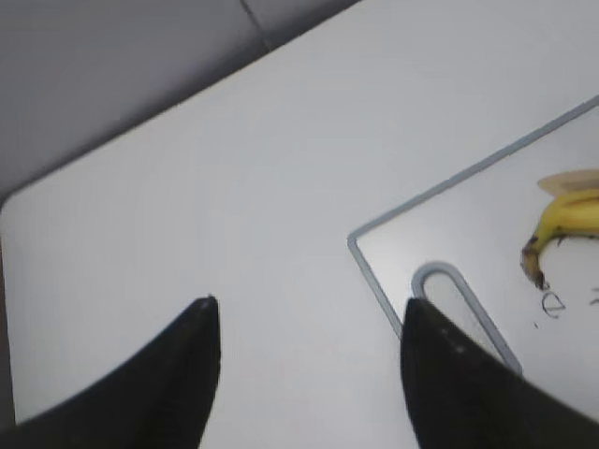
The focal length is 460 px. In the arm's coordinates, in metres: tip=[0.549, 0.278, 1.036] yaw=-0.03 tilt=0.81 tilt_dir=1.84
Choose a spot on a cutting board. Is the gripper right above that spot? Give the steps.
Cutting board: at (393, 248)
Spot straight below the gripper: (407, 387)
Offset right in the image: about -0.002 m
Offset up in the image: about 0.110 m
Image right, in the arm's axes = (cos(yaw), sin(yaw)) = (cos(-0.03), sin(-0.03)) = (1.000, -0.030)
Image up, in the arm's axes = (-sin(yaw), cos(yaw)) = (0.030, 1.000)
Move = offset right * image right + offset up * image up = -0.002 * (1.000, -0.030) + 0.110 * (0.030, 1.000) = (0.001, 0.110) m
New position = tip + move = (0.549, 0.278) + (0.001, 0.110) = (0.550, 0.388) m
Distance to move = sqrt(0.001^2 + 0.110^2) = 0.110 m
Lined up (within 0.02 m)? 0.110 >= 0.02, so no
